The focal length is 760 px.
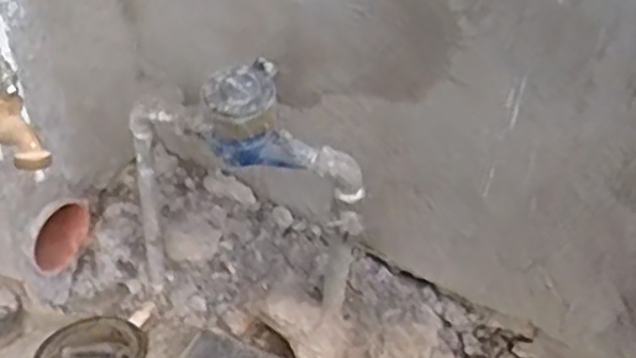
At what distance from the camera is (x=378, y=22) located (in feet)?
2.546

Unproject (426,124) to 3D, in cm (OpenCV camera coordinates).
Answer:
(11.1, -5.7, 82.1)

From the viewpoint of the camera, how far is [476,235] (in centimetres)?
88.4

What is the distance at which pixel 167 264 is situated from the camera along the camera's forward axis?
1042 millimetres

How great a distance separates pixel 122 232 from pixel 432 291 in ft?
1.389

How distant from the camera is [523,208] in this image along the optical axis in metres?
0.829

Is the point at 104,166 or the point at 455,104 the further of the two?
the point at 104,166

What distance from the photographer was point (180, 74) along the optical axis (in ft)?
3.196

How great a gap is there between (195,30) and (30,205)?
0.298 metres

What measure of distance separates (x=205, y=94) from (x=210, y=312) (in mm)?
371

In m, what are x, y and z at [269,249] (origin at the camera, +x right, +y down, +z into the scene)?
(-0.067, 0.096, 1.028)

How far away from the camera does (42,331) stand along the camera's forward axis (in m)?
0.298

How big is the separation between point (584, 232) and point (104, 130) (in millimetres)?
593

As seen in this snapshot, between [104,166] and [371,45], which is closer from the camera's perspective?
[371,45]

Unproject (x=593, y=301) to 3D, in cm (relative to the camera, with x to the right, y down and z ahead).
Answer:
(29.3, 13.3, 86.5)

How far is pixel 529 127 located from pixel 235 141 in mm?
284

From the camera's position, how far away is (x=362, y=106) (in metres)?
0.857

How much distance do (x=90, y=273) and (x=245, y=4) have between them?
447 mm

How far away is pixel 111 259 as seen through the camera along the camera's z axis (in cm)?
103.0

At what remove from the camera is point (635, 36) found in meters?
0.666
